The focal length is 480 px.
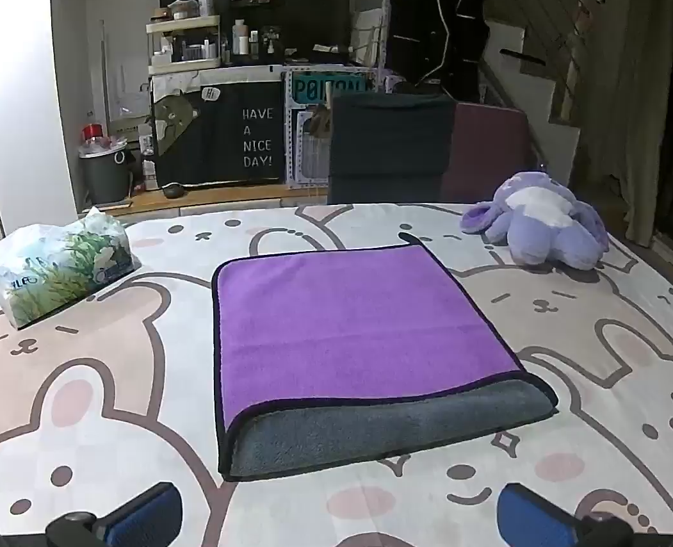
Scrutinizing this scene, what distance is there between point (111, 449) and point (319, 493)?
0.584 ft

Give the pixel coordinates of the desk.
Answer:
[405, 537]

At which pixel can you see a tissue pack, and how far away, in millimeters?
[63, 268], 500 millimeters

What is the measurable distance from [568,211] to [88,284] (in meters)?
0.70

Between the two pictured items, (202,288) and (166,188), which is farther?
(166,188)

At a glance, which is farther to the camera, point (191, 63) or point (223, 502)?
point (191, 63)

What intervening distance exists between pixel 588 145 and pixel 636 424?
296.9 centimetres

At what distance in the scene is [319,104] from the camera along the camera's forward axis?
2114mm

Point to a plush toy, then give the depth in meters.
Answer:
(540, 229), 0.629 meters

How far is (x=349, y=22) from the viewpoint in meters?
2.30

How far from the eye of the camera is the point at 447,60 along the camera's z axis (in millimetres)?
2027

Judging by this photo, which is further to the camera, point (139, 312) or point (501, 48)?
point (501, 48)

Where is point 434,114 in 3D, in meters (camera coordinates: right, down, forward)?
(0.289, -0.490, 1.380)

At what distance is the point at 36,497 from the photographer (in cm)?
29.3

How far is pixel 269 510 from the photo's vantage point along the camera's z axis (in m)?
0.31

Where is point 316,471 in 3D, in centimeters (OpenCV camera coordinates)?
(-1.6, 14.8, 33.8)

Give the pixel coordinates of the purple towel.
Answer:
(367,325)

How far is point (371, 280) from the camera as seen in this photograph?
0.58 meters

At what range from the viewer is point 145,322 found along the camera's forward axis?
1.635 ft

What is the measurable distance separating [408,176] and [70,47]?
1724 mm

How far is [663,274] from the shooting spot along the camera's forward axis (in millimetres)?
2401
